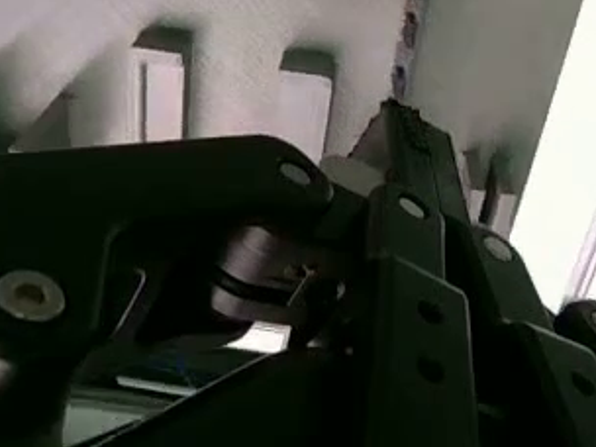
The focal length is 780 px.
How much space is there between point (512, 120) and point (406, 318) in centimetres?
18.2

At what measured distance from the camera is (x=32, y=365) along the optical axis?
73 mm

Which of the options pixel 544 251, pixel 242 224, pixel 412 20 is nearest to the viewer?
pixel 242 224

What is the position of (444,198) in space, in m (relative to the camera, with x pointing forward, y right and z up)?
(0.140, 0.027, 0.004)

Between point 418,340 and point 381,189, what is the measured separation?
1.58 inches

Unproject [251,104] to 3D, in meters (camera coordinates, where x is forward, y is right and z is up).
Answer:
(0.264, -0.015, 0.040)

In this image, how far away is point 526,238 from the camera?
0.289 meters

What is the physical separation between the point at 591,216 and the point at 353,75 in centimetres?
10.5

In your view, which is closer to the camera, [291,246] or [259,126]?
[291,246]

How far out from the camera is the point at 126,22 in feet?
0.827

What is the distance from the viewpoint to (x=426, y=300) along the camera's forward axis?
9.8 centimetres

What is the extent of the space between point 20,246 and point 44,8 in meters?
0.191

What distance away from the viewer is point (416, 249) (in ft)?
0.369

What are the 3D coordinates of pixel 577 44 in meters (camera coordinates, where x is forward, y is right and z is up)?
(0.246, 0.091, 0.058)

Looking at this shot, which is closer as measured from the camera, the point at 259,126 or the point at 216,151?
the point at 216,151

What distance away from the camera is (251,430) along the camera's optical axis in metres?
0.078

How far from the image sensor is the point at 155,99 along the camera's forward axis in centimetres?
25.6

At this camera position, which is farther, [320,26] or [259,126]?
[259,126]

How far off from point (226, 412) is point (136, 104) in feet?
0.628

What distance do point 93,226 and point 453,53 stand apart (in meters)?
0.182

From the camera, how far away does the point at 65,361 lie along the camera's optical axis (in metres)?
0.075

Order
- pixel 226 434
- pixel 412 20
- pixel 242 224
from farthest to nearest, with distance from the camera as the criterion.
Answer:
1. pixel 412 20
2. pixel 242 224
3. pixel 226 434

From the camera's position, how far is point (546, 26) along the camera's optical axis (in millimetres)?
239
